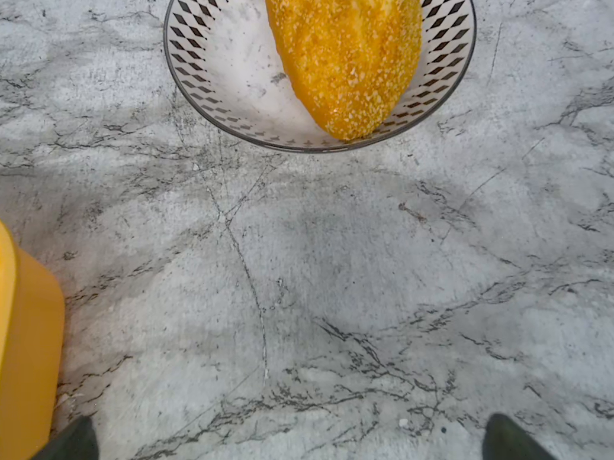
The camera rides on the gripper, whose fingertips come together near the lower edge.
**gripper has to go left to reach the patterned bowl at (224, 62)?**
yes

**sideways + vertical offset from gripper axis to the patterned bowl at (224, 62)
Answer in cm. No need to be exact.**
left: 5 cm, up: 5 cm

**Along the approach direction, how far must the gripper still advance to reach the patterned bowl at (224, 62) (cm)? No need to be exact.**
25 cm

